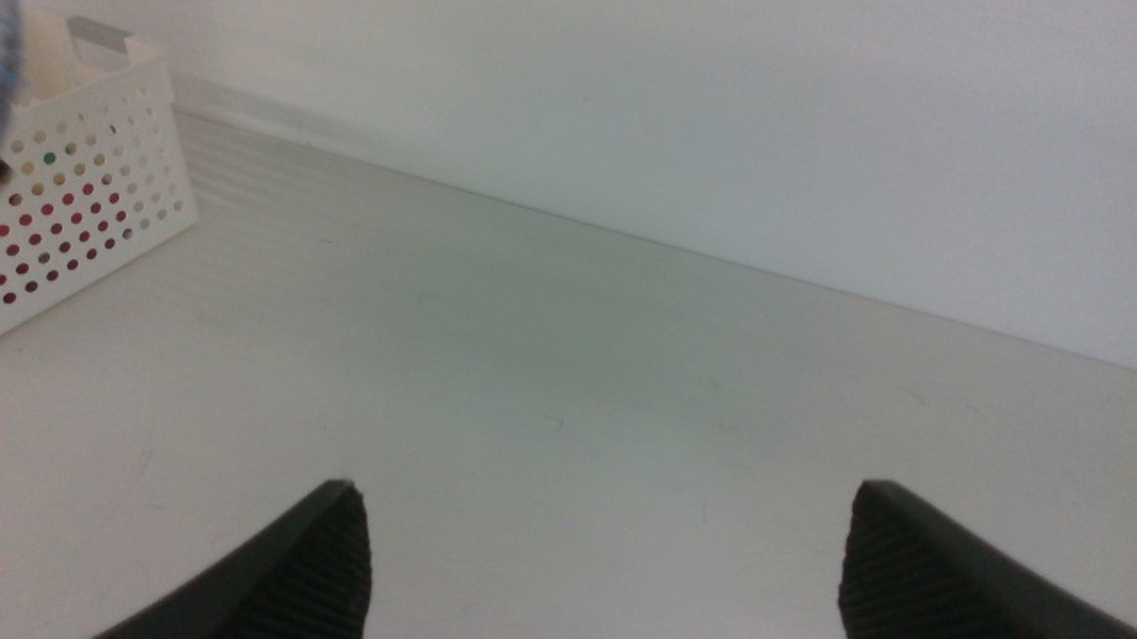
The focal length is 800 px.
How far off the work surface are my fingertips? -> 11.1 inches
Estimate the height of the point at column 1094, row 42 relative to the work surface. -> 8.2 inches
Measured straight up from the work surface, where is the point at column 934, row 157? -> 4.7 inches
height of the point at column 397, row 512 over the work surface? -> 0.0 inches
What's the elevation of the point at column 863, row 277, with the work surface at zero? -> 0.6 inches
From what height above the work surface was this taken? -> 15.1 inches
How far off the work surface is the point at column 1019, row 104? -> 6.5 inches
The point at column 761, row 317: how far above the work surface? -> 0.0 inches
